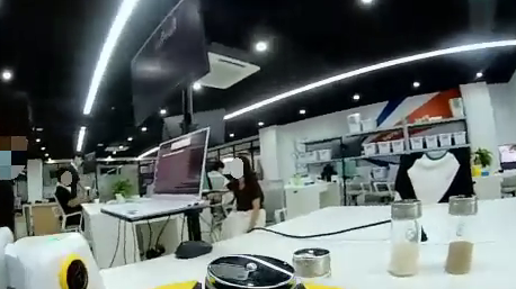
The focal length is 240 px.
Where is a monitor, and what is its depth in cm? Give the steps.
Pixel: (181, 162)
Endpoints: (176, 194), (183, 135)
Span in pixels = √((183 - 176)² + (194 - 135)²) = 59 px
Physical span ≈ 21.7 cm
Depth = focal length · physical span / span in pixels = 240 · 21.7 / 59 = 88.3 cm
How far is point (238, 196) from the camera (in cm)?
246.3
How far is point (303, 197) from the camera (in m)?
3.560
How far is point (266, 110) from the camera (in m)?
5.421
